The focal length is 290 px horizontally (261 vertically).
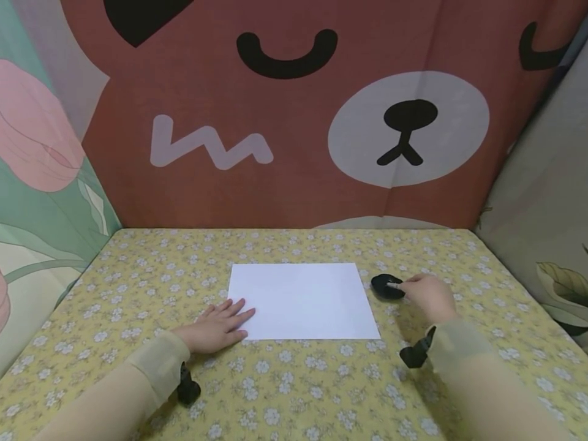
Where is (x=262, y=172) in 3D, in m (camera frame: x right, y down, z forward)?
(-0.080, -0.132, 0.718)

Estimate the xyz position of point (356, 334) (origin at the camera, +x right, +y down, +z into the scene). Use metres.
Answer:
(0.116, 0.239, 0.559)

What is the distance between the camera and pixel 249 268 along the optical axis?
0.69m

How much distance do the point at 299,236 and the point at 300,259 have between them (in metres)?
0.10

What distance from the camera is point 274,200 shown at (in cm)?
76.9

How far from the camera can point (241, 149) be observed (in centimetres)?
66.5

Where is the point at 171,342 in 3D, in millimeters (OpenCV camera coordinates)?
(-185, 205, 423)

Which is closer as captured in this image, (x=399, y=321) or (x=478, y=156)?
(x=399, y=321)

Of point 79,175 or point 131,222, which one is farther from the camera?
point 131,222

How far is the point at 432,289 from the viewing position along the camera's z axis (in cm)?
50.3

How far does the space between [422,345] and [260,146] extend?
1.720 feet

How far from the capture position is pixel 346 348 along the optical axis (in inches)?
21.01

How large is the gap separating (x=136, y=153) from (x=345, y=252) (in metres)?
0.58

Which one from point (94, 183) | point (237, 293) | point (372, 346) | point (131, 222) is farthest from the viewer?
point (131, 222)

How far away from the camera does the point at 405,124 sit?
649 millimetres

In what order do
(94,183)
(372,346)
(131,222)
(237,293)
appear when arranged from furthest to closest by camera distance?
(131,222)
(94,183)
(237,293)
(372,346)

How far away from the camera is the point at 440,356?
0.41 m

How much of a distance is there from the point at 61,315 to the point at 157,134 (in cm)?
47.7

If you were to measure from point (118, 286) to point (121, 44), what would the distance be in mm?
555

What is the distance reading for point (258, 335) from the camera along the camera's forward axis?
0.54 meters

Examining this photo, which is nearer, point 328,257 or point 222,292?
point 222,292

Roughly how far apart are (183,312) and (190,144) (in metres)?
0.41

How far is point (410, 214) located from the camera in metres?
0.82
